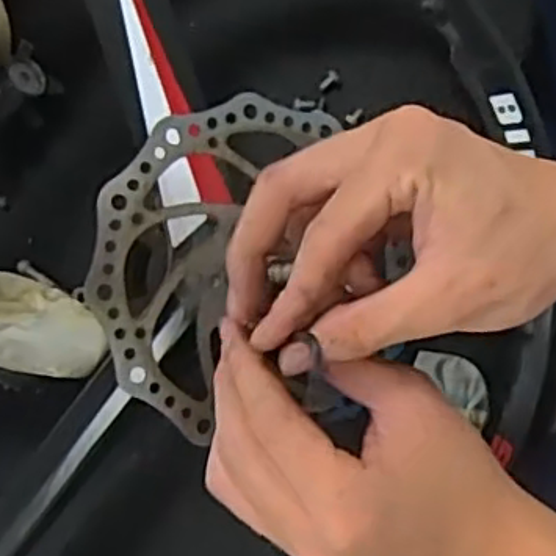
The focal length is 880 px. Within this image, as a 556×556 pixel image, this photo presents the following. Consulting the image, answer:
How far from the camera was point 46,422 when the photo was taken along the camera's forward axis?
51.4 cm

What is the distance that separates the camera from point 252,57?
1.726ft

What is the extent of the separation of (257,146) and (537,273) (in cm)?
14.9

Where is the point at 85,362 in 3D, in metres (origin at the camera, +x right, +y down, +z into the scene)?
(-0.093, 0.042, 0.429)

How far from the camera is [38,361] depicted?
0.42 meters

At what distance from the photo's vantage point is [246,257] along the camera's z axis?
0.31 m

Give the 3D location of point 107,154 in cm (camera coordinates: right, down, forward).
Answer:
(-9.8, -7.0, 52.0)

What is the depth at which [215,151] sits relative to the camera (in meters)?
0.39

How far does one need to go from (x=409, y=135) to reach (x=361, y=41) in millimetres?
243

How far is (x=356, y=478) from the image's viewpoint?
0.30 metres

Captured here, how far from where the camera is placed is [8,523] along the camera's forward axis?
397mm

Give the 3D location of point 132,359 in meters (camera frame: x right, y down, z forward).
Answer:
(-0.061, 0.035, 0.367)

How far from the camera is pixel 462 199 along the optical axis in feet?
0.95

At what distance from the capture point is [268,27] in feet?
1.74

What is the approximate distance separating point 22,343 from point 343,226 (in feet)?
0.64
